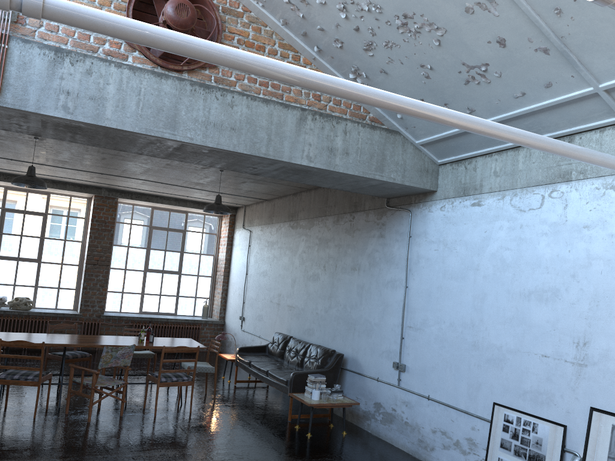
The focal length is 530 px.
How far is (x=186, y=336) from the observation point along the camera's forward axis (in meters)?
13.7

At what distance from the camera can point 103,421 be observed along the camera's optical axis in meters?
7.09

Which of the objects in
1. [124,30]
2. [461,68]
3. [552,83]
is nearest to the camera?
[124,30]

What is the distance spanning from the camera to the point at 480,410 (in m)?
5.89

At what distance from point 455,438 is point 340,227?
13.3 ft

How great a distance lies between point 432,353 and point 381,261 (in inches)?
67.9

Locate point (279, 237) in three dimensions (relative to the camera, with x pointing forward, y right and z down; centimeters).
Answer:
(1156, -61, 15)

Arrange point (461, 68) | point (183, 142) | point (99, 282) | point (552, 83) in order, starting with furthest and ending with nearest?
point (99, 282) > point (183, 142) > point (461, 68) > point (552, 83)

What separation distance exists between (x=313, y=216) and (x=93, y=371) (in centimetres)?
482

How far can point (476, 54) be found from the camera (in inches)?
196

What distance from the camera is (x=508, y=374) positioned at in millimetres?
5612

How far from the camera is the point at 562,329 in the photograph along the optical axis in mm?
5105

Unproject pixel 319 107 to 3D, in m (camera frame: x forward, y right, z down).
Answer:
(6.39, 0.14, -1.47)

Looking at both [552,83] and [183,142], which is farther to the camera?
[183,142]

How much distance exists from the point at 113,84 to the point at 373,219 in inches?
174

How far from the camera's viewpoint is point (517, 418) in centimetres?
542

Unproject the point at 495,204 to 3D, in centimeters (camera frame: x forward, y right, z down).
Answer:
(607, 214, -29)

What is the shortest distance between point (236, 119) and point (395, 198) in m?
2.99

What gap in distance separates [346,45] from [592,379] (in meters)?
4.10

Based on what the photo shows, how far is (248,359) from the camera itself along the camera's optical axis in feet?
31.9

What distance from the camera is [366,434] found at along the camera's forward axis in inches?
298

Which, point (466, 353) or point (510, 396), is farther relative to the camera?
point (466, 353)
